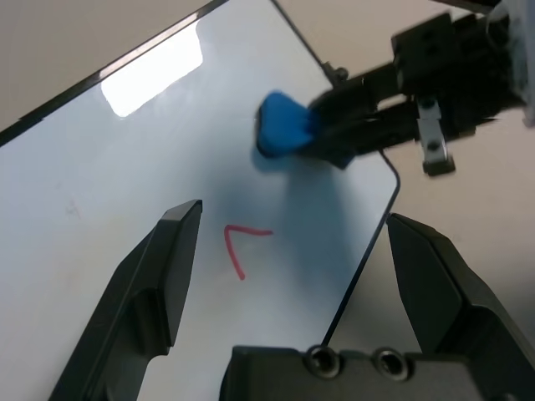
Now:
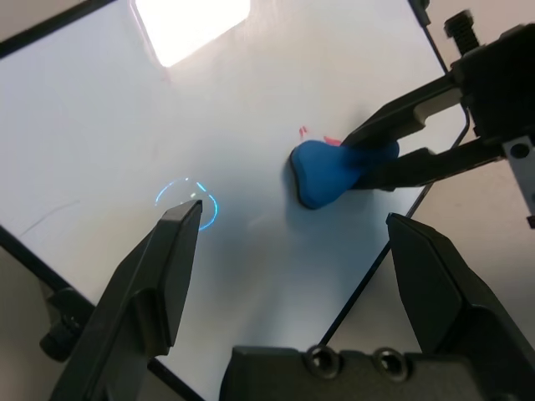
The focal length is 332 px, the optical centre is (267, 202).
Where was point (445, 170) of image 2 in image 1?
moved
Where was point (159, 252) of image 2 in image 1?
on the gripper
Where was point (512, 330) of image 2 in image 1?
on the gripper
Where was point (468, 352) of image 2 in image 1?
on the gripper
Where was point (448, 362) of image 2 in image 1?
on the gripper
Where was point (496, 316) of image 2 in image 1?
on the gripper
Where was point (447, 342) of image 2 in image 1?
on the gripper
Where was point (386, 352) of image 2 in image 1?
on the gripper
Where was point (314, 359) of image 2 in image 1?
on the gripper
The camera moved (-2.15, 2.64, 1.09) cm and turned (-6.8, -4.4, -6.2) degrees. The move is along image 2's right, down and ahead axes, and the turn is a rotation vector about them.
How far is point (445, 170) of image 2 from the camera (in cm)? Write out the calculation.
Same point in image 1: it moved, so can't triangulate
Depth by eye ≈ 17.4 cm
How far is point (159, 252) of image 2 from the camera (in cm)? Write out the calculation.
Same point in image 1: it moves with the camera, so can't triangulate
Depth by eye ≈ 8.8 cm
